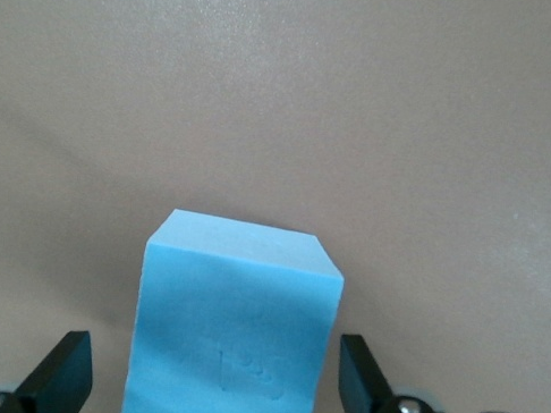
1. how far should the hand go to the side and up or down to be in front of the small matte sky-blue cube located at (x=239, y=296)
Right by 8 millimeters, up by 30 millimeters.
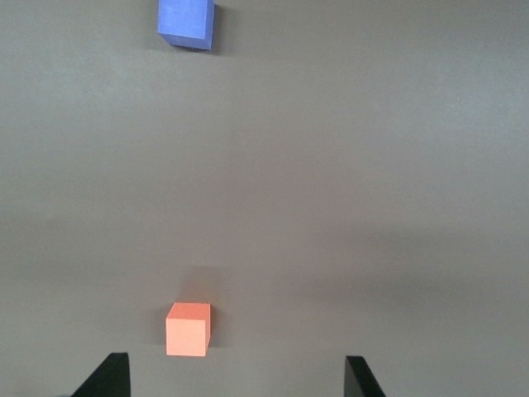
2. how far should the hand go to the side and up or down to be in front of the blue block located at (x=185, y=24)
Left by 87 millimeters, up by 282 millimeters.
